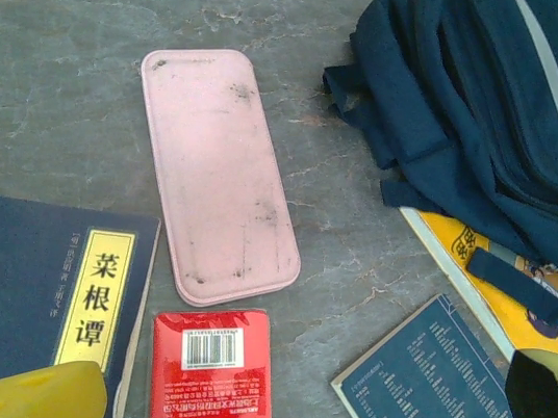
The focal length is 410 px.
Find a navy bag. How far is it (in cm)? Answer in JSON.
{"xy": [487, 86], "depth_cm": 34.1}
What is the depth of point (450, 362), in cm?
33.2
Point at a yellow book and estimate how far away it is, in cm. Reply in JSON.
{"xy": [513, 328], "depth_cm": 35.6}
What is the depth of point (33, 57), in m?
0.321
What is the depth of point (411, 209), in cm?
37.2
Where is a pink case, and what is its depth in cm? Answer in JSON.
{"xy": [231, 235], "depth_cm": 29.1}
